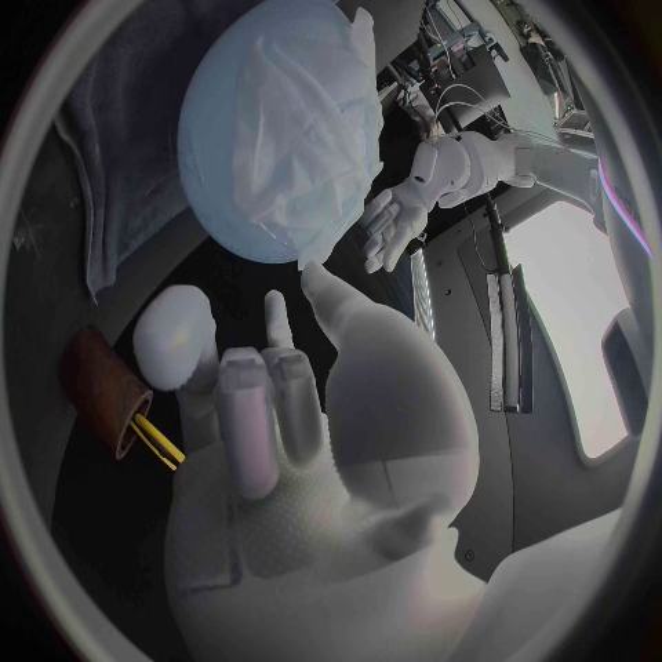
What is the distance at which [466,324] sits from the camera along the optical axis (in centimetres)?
168.1

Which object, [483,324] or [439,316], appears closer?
[483,324]

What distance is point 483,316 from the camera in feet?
5.08

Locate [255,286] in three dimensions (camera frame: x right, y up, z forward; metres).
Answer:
(-0.290, 0.146, 0.724)

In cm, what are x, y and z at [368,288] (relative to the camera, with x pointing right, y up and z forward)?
(34.4, 26.8, 146.1)

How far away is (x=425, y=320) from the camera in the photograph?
2.17 metres

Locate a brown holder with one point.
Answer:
[99, 389]

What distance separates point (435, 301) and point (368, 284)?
129.8 cm

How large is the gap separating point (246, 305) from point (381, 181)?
7.915ft

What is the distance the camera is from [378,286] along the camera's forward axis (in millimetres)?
1616

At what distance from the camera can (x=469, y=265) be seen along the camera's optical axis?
193.6 centimetres

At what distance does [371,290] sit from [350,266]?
273 millimetres

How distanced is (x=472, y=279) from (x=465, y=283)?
99 mm

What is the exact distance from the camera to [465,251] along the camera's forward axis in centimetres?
207.2

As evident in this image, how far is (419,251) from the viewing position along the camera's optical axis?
2894 mm

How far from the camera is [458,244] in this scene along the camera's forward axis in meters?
2.23

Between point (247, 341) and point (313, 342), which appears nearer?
point (247, 341)

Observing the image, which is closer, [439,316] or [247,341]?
[247,341]
